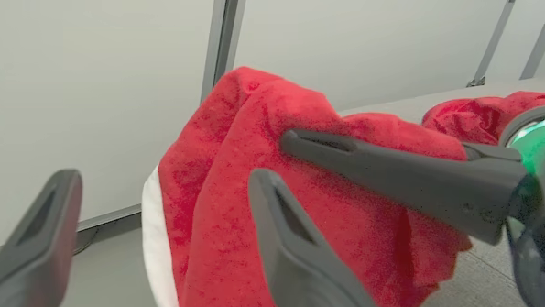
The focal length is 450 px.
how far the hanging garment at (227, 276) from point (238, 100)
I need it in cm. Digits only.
7.5

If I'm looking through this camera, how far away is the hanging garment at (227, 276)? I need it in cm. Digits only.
16.8

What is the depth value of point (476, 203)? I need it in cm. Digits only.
14.9

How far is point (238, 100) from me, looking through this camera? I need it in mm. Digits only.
196

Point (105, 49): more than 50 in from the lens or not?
No.

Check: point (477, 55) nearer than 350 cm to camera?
Yes.

